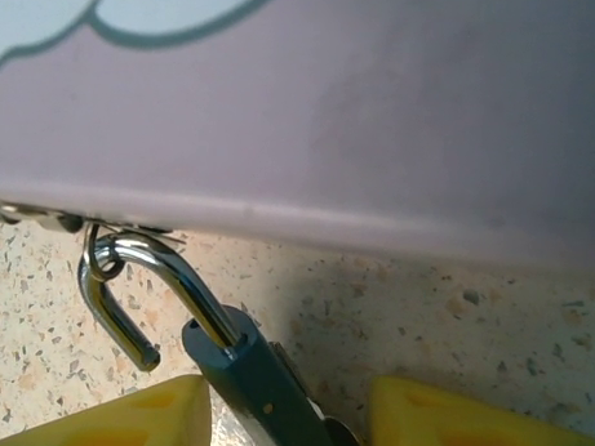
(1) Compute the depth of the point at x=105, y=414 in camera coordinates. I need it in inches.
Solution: 2.9 inches.
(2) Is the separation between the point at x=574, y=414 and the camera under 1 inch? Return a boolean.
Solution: False
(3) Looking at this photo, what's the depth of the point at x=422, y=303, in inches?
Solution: 3.8 inches.
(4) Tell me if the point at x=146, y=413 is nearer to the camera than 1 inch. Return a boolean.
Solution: False
